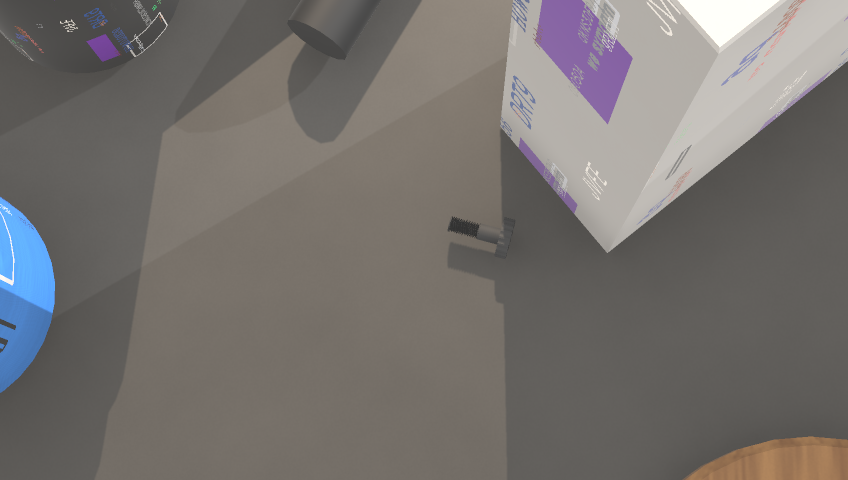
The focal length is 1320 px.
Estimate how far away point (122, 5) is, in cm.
44.6
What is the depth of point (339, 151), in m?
0.482
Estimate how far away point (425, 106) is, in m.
0.484
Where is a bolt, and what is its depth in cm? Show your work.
Location: (486, 233)
Endpoints: (449, 224), (510, 239)
Size in pixels = sqrt((510 - 449)^2 + (239 - 224)^2) = 63 px
Physical size: about 2.3 cm
Depth = focal length * physical size / size in pixels = 1320 * 2.3 / 63 = 48.2 cm
